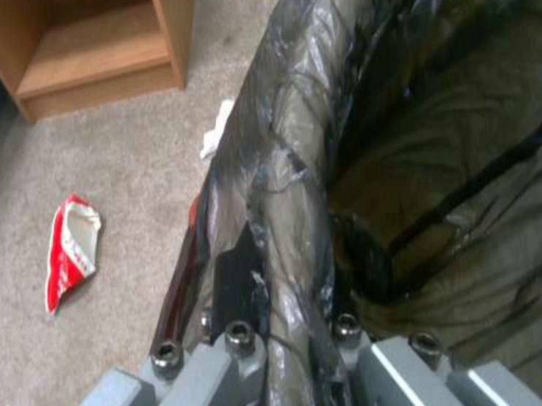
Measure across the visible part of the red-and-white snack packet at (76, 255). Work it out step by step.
Actual size ≈ 7.8 cm
Opposite edges: (49, 252), (94, 258)
Size in the image = sqrt((94 - 49)^2 + (258 - 252)^2) = 45 px
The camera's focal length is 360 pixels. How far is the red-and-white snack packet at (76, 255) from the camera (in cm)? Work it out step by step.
Distance from the camera = focal length * actual size / size in the image = 360 * 7.8 / 45 = 62.4 cm
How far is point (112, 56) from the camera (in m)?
0.803
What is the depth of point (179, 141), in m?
0.735
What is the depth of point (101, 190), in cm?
72.4
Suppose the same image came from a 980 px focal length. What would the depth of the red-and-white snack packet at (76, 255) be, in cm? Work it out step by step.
Distance from the camera = focal length * actual size / size in the image = 980 * 7.8 / 45 = 169.9 cm
